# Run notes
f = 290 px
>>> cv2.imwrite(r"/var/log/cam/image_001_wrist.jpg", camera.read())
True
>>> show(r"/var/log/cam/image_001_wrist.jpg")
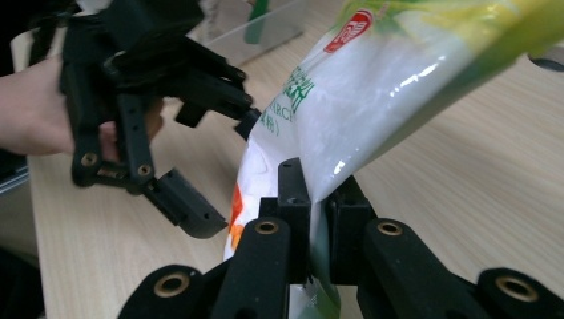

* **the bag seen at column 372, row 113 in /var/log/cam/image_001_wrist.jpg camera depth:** 8 centimeters
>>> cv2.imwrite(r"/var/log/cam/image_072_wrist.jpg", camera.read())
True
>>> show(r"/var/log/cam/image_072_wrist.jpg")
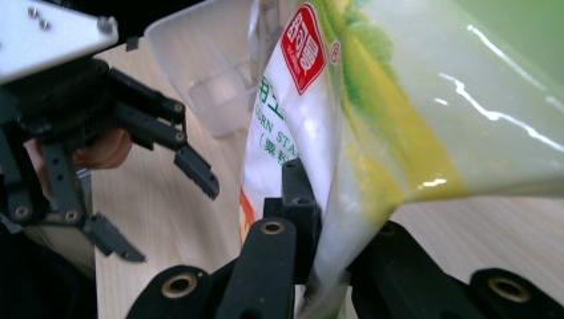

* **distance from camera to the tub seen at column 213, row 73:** 42 centimeters
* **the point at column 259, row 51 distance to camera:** 30 centimeters
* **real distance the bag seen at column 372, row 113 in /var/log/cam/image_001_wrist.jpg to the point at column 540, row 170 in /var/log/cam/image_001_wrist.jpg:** 24 centimeters
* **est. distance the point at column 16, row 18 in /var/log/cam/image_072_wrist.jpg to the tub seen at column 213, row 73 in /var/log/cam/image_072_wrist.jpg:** 28 centimeters
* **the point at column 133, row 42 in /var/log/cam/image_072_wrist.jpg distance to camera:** 53 centimeters
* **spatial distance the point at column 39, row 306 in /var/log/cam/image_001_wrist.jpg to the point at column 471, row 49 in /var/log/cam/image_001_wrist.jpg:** 42 centimeters
